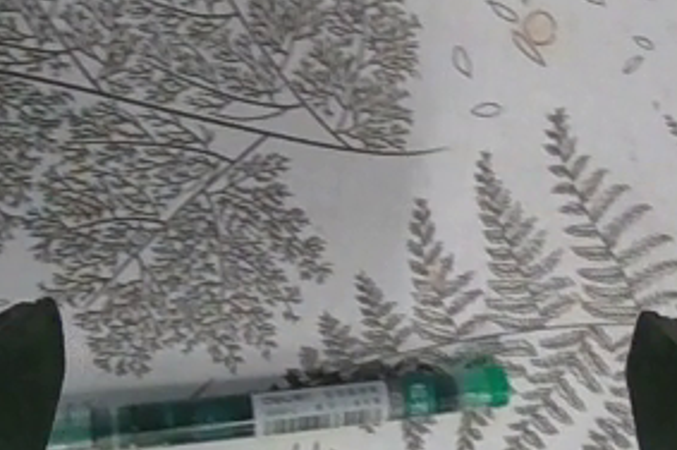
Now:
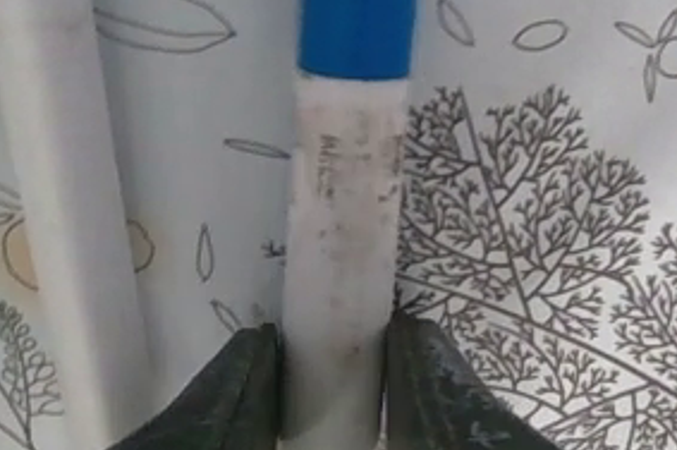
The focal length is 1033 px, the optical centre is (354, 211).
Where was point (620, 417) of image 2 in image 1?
out of view
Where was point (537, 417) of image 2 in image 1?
out of view
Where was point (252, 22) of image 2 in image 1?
out of view
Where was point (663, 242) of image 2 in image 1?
out of view
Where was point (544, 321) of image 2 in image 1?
out of view
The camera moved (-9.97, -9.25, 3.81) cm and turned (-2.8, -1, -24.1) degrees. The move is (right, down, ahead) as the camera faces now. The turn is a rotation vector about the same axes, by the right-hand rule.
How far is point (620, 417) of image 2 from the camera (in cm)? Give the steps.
In image 1: out of view, so can't triangulate
Depth ~ 16.3 cm
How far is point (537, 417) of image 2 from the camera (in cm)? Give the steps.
In image 1: out of view, so can't triangulate
Depth ~ 16.1 cm
